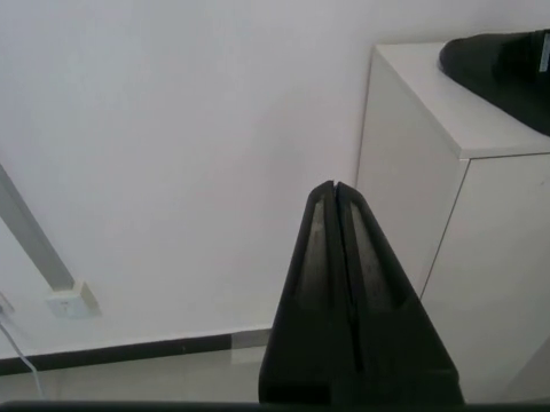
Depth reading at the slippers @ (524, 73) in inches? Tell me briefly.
Roughly 14.0 inches from the viewpoint.
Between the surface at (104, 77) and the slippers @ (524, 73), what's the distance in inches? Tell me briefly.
19.4 inches
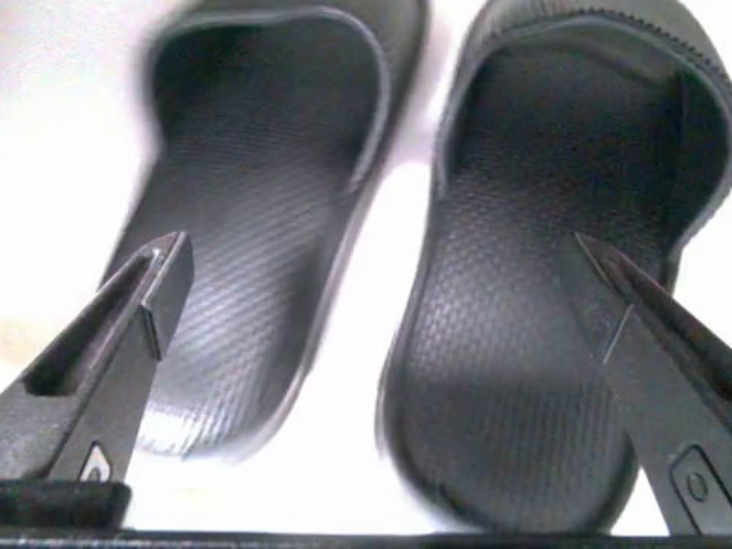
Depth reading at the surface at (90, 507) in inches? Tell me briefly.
Roughly 2.2 inches from the viewpoint.
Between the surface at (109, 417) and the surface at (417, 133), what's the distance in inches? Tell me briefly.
7.6 inches
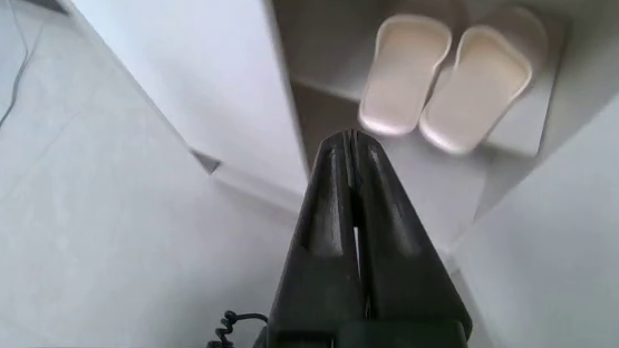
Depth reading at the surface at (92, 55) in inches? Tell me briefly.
Roughly 40.9 inches from the viewpoint.
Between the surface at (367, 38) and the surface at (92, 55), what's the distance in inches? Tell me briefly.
35.9 inches
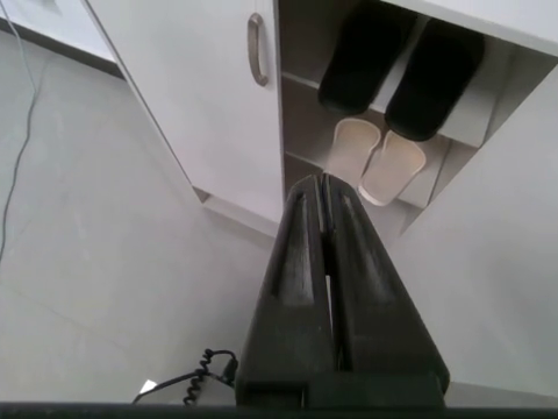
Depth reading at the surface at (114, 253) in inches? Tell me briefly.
Roughly 43.7 inches from the viewpoint.
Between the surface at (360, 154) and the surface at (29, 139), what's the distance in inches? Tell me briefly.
43.5 inches
